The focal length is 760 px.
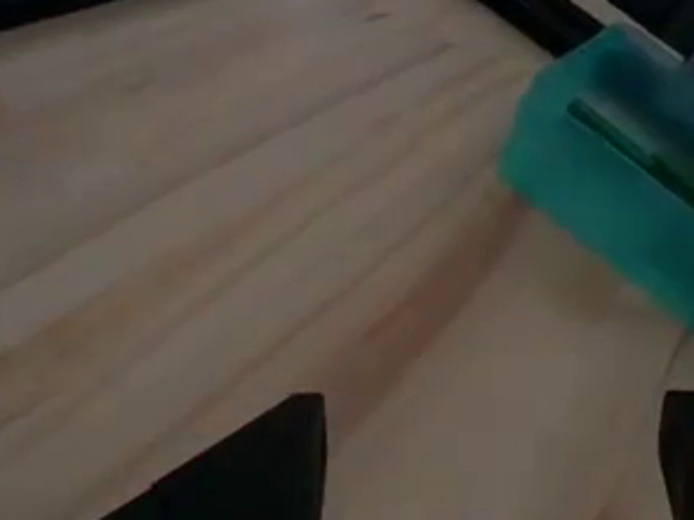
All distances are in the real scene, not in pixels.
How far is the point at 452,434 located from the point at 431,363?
39 millimetres

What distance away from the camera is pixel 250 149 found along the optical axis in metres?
0.431

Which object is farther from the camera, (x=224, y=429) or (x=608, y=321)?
(x=608, y=321)

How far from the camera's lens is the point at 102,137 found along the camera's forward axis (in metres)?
0.399

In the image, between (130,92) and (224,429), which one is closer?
(224,429)

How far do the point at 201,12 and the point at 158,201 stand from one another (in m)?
0.176

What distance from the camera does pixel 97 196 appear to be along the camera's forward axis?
1.219 feet

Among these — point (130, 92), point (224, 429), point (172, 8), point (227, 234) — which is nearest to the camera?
point (224, 429)

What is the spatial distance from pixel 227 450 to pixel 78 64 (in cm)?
38.7

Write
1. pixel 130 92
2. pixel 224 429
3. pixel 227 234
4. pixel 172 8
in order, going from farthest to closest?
pixel 172 8
pixel 130 92
pixel 227 234
pixel 224 429

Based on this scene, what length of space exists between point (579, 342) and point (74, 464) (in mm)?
268

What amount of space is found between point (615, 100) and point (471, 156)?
0.590 ft

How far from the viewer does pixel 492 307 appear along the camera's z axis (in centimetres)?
41.4

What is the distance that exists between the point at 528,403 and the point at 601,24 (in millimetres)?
450

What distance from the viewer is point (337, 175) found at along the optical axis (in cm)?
44.2

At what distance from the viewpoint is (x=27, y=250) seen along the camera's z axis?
338 mm

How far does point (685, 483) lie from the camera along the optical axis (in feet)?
0.300

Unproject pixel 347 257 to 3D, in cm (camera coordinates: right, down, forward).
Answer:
(0.1, -0.1, 40.1)

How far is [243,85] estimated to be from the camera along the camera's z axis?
468 mm

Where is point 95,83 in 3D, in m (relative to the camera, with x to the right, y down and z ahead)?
(-0.132, -0.093, 0.424)

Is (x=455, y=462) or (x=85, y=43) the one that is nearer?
(x=455, y=462)

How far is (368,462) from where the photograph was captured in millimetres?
323

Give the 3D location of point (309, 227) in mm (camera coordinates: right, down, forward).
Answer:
(-19, -17, 407)
